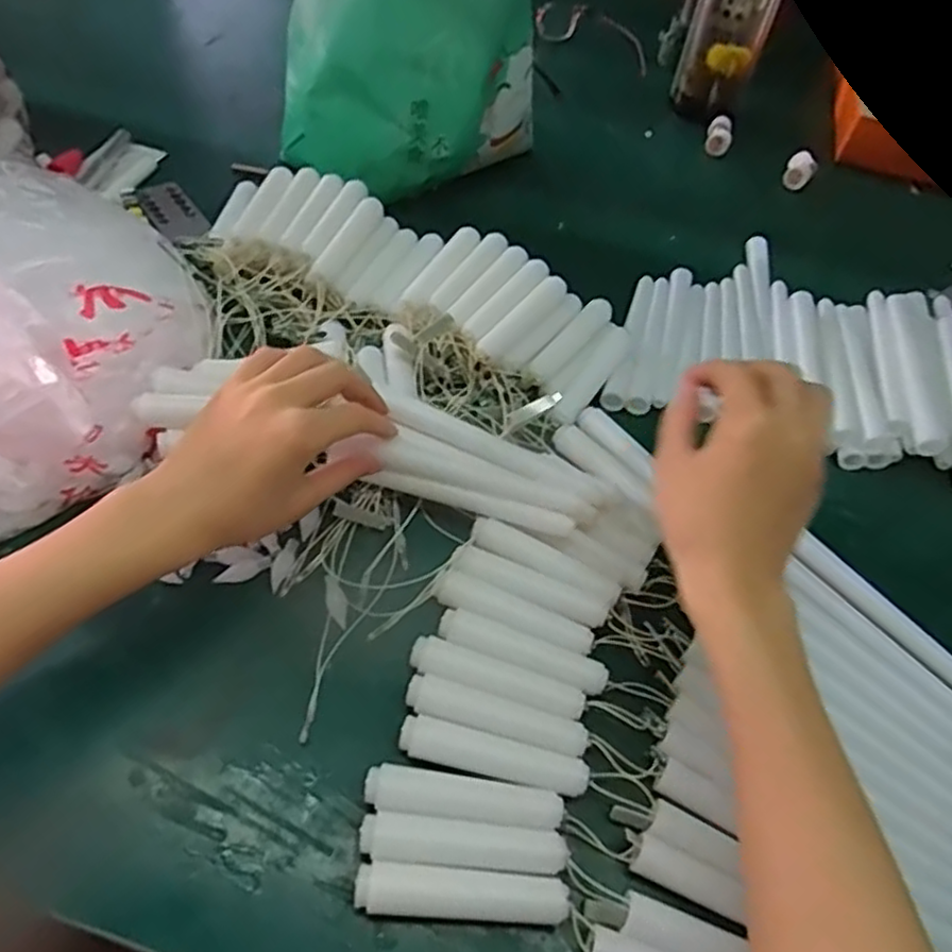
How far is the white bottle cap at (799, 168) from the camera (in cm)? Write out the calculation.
Opposite edges: (812, 154), (784, 188)
Real span ≈ 4.3 cm
Span in pixels = √((812 - 784)² + (188 - 154)²) = 44 px
Focal length ≈ 720 px
Depth = focal length · real span / span in pixels = 720 · 4.3 / 44 = 70.4 cm
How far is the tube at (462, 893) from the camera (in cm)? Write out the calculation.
Opposite edges: (355, 889), (569, 902)
Real span ≈ 9.1 cm
Span in pixels = √((569 - 355)² + (902 - 889)²) = 214 px
Depth = focal length · real span / span in pixels = 720 · 9.1 / 214 = 30.6 cm
